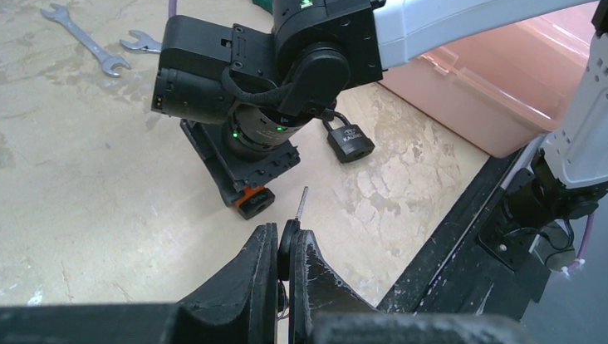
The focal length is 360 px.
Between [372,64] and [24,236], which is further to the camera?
[24,236]

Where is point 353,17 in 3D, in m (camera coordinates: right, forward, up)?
(0.028, 0.201, 0.087)

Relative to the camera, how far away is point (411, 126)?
606mm

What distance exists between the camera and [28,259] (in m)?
0.357

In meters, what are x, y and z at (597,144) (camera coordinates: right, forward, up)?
(0.296, 0.354, 0.028)

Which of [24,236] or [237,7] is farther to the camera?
[237,7]

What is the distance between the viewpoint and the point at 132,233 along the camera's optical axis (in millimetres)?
397

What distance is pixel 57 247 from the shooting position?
1.214ft

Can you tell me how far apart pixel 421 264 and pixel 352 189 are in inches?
5.37

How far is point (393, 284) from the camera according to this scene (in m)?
0.444

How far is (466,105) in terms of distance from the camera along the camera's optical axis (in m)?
0.563

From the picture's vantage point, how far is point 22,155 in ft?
1.353

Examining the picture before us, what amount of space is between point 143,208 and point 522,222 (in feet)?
1.687

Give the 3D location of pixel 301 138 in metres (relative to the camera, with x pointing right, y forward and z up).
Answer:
(-0.004, 0.532, 0.050)

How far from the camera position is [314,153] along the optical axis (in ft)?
1.717

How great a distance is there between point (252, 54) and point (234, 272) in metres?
0.189

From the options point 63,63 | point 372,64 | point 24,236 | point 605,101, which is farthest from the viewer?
point 63,63

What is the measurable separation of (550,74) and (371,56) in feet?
1.290

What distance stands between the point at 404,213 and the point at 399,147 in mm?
119

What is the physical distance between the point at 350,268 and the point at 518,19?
1.048 ft

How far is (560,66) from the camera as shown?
0.465 m

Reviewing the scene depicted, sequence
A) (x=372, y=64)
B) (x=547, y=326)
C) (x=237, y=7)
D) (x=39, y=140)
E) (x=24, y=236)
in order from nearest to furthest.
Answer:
(x=372, y=64) → (x=24, y=236) → (x=39, y=140) → (x=547, y=326) → (x=237, y=7)

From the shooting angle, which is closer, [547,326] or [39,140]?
[39,140]
